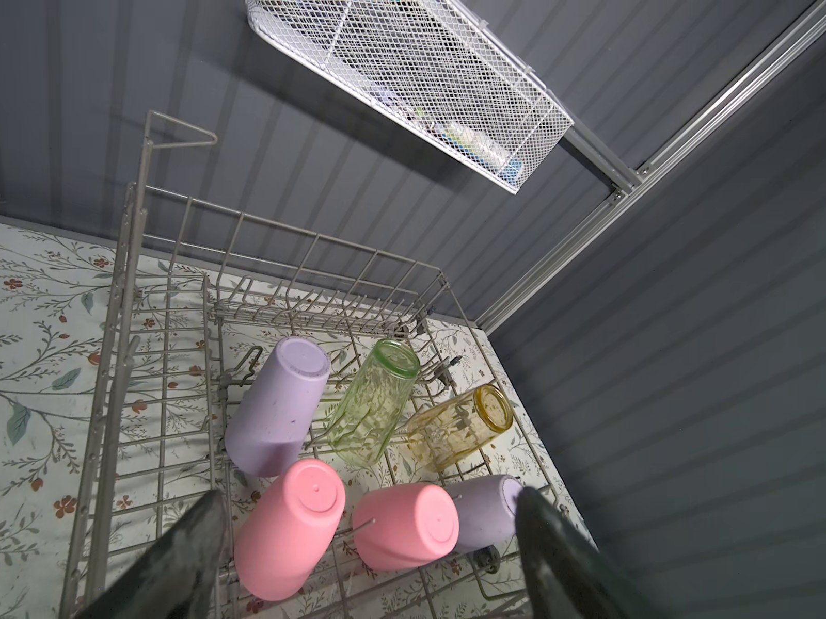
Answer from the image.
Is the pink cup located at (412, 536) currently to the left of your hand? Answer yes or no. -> no
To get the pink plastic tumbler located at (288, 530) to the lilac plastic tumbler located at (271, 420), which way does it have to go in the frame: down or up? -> up
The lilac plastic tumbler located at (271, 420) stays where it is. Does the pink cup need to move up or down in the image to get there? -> up
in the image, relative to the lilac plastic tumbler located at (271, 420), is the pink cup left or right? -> right
